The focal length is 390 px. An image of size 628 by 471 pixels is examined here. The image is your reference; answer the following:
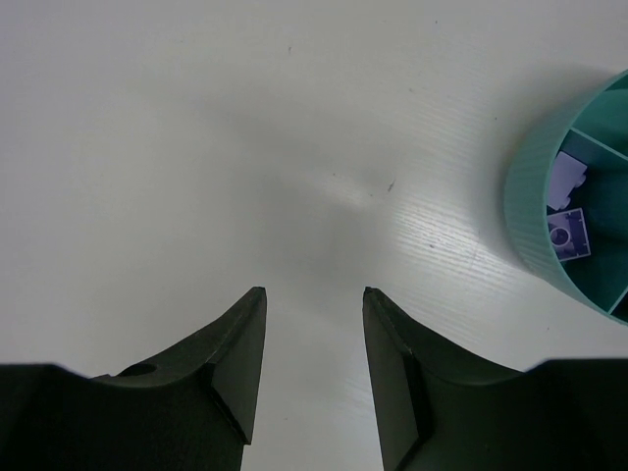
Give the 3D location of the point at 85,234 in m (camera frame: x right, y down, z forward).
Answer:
(-0.212, -0.006, 0.345)

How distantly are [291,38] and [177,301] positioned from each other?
0.24 m

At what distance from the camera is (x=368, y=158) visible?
30.6cm

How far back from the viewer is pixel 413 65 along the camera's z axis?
0.965 ft

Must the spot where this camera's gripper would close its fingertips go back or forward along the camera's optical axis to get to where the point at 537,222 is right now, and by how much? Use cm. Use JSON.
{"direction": "forward", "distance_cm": 7.0}

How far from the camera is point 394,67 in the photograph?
0.30 meters

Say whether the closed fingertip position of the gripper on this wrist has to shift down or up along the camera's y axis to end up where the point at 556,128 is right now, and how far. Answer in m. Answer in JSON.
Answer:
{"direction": "up", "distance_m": 0.086}

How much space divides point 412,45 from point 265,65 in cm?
11.6

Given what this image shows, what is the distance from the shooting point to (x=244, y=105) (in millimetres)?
314

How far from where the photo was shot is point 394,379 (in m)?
0.09

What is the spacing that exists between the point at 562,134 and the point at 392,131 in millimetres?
126

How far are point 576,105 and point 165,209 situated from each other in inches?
12.05

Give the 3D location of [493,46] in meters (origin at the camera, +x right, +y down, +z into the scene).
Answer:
(0.129, -0.145, 0.286)

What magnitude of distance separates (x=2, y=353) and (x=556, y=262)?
47.6 cm

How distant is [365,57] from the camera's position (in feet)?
0.98

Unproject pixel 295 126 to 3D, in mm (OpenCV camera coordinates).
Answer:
(-20, -92, 311)

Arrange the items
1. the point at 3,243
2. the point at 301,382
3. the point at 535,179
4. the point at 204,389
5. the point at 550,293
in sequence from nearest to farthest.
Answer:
the point at 204,389 → the point at 535,179 → the point at 550,293 → the point at 301,382 → the point at 3,243

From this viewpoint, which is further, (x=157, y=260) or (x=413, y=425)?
(x=157, y=260)

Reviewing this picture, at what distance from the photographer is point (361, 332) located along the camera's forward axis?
32.3 cm

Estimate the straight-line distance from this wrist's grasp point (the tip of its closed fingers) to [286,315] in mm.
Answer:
188

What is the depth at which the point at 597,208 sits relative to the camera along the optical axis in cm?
23.3

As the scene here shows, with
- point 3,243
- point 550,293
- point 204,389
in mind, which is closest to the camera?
point 204,389

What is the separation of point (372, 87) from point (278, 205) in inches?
4.69

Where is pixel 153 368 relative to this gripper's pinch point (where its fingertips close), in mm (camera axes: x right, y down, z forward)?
(-29, 3, -75)

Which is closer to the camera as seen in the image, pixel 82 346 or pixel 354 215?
pixel 354 215

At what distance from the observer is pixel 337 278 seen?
12.61 inches

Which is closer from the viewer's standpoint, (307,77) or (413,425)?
(413,425)
